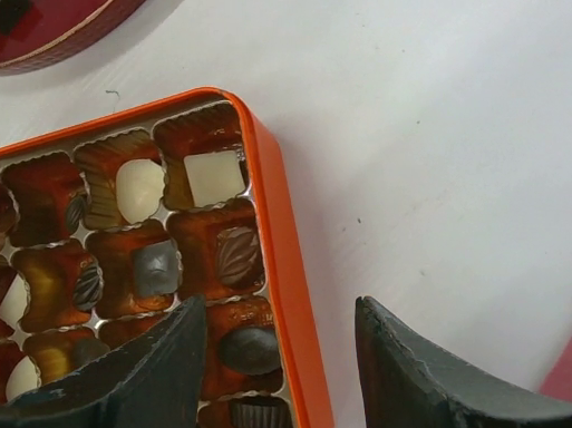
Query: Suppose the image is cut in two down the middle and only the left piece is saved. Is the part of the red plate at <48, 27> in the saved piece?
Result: Yes.
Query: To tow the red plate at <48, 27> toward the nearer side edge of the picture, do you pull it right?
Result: No.
